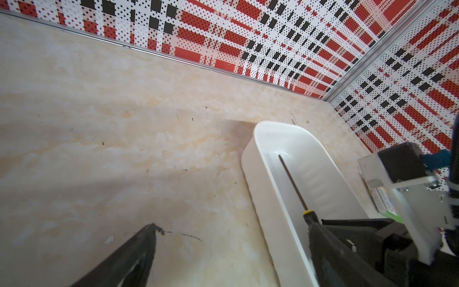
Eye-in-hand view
The gap from the gripper tips to the screwdriver at x=293, y=183 is around twenty-five centimetres.
Along where the gripper points, the separation between its tips and the bin at x=261, y=178 is twelve centimetres.
To be in line with the bin at x=261, y=178, the fingertips should slide four centimetres right.
